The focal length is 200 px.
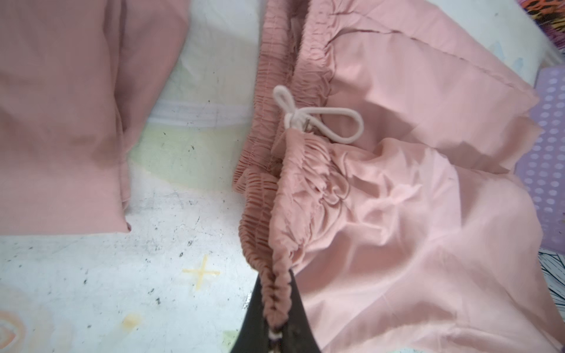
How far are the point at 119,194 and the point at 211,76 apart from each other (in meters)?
0.11

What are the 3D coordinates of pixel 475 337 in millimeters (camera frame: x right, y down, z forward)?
(242, 189, 240)

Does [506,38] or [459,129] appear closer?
[459,129]

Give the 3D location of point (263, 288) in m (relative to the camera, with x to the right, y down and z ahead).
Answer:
(-0.005, 0.044, 0.078)

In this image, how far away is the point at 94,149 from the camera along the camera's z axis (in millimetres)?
119

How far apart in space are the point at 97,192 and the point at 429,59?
327 mm

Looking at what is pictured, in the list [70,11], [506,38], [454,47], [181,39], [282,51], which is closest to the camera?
[70,11]

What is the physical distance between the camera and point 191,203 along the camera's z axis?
0.17m

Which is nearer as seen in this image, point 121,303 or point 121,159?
point 121,159

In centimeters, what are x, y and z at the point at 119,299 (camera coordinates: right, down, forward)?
(-12.7, 9.9, 16.2)

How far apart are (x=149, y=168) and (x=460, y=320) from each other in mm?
378

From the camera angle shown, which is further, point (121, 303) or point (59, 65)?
point (121, 303)

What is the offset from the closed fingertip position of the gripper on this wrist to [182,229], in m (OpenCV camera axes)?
(-0.081, -0.003, 0.080)

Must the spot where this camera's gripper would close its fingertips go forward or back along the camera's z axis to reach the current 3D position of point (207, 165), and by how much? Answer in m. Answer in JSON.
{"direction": "forward", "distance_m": 0.081}

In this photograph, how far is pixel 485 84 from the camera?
0.26m

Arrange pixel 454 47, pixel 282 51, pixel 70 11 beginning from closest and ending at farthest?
pixel 70 11
pixel 282 51
pixel 454 47

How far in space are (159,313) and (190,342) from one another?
4.3 centimetres

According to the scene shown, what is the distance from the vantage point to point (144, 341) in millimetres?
173

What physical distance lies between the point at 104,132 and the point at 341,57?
0.18 metres

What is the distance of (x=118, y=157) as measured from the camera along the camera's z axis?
12.9cm

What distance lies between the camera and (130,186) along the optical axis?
156 millimetres

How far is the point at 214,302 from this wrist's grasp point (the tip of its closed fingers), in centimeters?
13.3

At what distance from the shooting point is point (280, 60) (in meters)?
0.18

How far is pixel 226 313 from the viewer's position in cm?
19.8

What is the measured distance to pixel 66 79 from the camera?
11.3 cm

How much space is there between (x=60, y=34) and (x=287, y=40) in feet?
0.51

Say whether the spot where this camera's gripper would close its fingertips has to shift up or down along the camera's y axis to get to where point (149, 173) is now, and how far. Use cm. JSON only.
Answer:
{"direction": "up", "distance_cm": 4.8}
